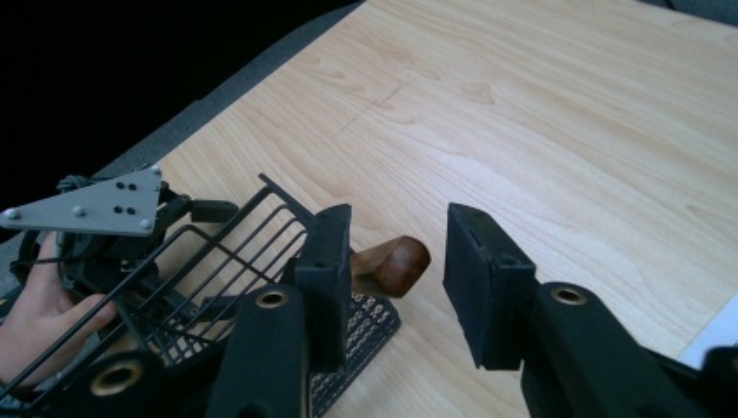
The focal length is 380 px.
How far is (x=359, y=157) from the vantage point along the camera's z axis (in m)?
0.367

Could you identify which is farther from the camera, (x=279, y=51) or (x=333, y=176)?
(x=279, y=51)

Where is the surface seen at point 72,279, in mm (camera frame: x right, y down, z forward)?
(-202, 47, 256)

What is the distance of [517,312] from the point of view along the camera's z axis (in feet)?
0.251

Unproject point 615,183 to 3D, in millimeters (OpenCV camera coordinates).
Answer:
(190, -20, 288)

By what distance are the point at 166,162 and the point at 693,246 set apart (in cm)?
49.6

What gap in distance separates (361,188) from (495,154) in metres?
0.122

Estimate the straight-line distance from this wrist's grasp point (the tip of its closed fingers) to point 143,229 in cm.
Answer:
20.4

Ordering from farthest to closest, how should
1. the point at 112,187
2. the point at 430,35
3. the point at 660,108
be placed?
the point at 430,35 → the point at 660,108 → the point at 112,187

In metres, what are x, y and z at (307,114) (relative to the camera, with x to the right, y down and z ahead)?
(-0.066, -0.106, 0.416)

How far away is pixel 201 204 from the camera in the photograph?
342mm

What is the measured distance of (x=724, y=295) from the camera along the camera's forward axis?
23.5cm

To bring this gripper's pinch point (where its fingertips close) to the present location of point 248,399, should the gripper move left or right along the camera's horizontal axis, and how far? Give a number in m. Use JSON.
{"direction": "left", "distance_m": 0.025}

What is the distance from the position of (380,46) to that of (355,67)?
40 millimetres

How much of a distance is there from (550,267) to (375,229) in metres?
0.138

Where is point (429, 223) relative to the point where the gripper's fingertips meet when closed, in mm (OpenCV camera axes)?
(42, 3, 200)

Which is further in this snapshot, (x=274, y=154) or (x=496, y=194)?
(x=274, y=154)

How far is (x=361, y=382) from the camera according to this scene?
26.5cm

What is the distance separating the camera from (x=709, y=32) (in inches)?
13.15

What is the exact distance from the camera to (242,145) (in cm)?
41.8

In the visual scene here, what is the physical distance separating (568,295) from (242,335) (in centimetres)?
5.9

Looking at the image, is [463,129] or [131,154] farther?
[131,154]

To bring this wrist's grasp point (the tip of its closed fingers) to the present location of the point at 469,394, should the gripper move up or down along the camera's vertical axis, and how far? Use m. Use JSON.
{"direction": "down", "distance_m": 0.112}

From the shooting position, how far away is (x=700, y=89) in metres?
0.309

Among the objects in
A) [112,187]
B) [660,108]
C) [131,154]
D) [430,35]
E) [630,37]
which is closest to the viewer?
[112,187]

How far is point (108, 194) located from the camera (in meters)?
0.240

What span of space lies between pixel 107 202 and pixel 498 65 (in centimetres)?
35.8
